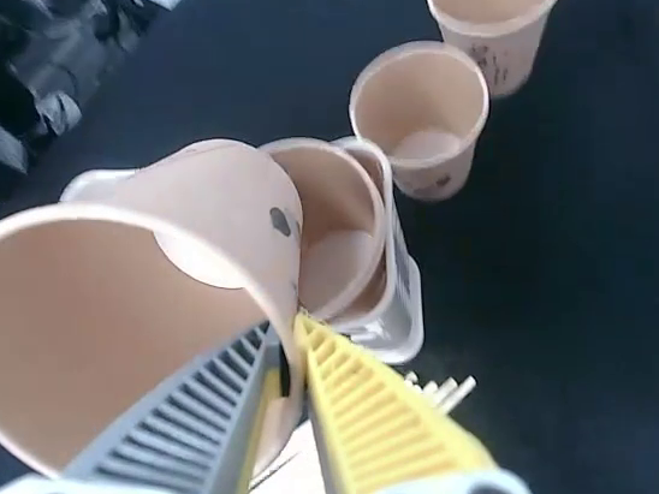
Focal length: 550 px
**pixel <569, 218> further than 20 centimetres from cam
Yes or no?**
Yes.

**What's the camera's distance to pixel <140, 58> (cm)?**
47 centimetres.

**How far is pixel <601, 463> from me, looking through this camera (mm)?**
310 millimetres.

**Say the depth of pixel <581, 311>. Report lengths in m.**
0.34 metres.

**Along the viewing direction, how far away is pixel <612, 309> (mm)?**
332 millimetres.

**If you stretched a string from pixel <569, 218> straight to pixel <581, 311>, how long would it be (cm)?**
6 centimetres.

